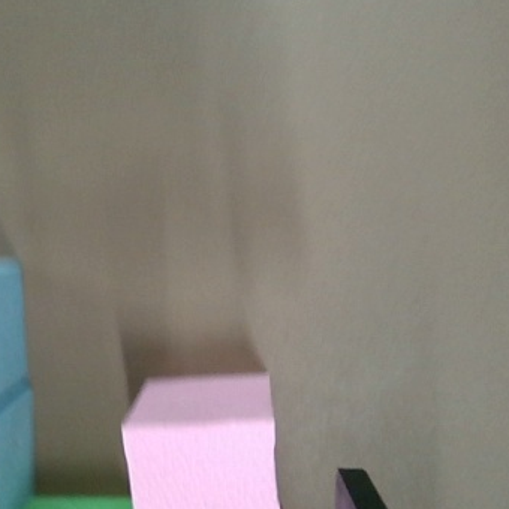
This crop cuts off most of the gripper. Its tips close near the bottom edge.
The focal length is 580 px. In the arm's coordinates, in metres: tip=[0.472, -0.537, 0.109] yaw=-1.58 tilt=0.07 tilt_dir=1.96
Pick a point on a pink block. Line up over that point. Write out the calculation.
Pink block: pixel (198, 433)
Spot straight below the gripper: (182, 436)
Gap right in the picture ≈ 0.006 m
Gap up in the picture ≈ 0.001 m
Picture right, in the arm's axes = (cos(yaw), sin(yaw)) = (cos(-1.58), sin(-1.58)) = (-0.009, -1.000)
Picture up, in the arm's axes = (-sin(yaw), cos(yaw)) = (1.000, -0.009)
Move = gap right × picture right + gap up × picture up = 0.006 × (-0.009, -1.000) + 0.001 × (1.000, -0.009) = (0.001, -0.006) m
Goal = tip + move = (0.472, -0.537) + (0.001, -0.006) = (0.473, -0.543) m
Length of the move = √(0.001² + (-0.006)²) = 0.006 m
Lined up before the move (within 0.02 m)? 0.006 < 0.02, so yes
